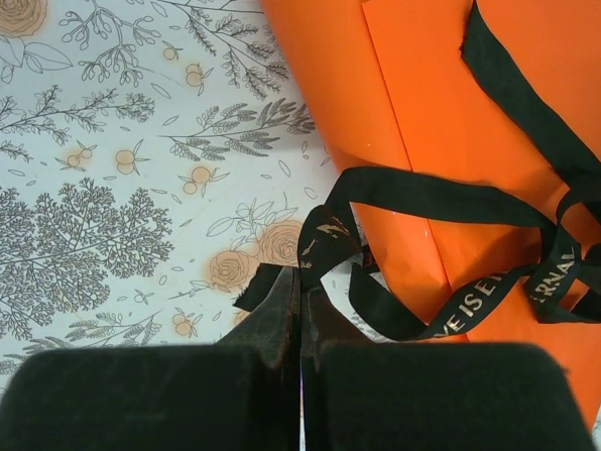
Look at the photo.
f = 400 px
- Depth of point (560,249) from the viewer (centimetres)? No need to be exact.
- 24 centimetres
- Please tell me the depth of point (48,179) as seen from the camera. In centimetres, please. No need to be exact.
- 24 centimetres
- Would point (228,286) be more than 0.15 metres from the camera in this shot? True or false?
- true
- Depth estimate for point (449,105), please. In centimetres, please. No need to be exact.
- 23 centimetres
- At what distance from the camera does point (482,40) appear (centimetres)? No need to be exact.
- 22 centimetres
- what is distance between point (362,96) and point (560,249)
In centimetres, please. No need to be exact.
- 15 centimetres
